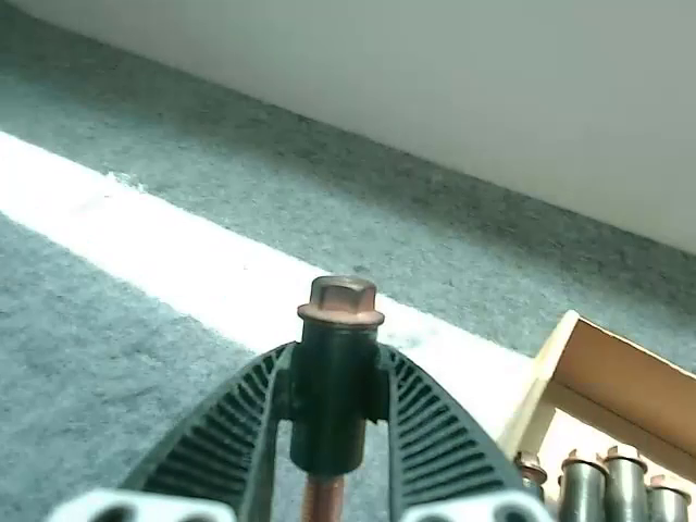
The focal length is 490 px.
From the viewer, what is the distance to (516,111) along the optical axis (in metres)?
0.408

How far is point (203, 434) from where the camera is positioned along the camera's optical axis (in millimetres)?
90

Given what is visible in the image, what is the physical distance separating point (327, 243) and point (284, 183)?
0.254ft

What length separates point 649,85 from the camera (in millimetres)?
361

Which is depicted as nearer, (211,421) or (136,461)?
(211,421)

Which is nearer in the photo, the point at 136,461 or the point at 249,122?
the point at 136,461

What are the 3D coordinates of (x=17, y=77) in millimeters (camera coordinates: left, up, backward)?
(313, 168, -446)

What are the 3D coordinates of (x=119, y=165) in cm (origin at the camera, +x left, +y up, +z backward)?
(18.2, 7.2, -37.0)

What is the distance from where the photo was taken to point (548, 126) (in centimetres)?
40.4

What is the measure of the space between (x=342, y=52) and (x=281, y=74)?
2.75 inches

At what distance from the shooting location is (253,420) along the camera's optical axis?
0.316 ft

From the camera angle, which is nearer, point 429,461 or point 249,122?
point 429,461

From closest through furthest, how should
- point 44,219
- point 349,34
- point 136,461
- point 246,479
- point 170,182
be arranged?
point 246,479 → point 136,461 → point 44,219 → point 170,182 → point 349,34

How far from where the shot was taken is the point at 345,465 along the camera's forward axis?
0.368ft

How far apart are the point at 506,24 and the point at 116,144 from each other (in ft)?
1.043

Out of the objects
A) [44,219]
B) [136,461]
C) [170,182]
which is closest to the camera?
[136,461]

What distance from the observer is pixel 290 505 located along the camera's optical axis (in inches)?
8.24

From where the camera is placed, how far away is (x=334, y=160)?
431 millimetres

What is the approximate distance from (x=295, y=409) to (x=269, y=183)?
0.295 metres

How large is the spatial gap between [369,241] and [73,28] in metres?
0.452

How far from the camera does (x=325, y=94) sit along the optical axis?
18.40 inches

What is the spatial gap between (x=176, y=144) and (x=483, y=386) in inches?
12.10

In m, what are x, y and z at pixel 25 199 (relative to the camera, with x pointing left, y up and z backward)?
(0.221, 0.041, -0.324)
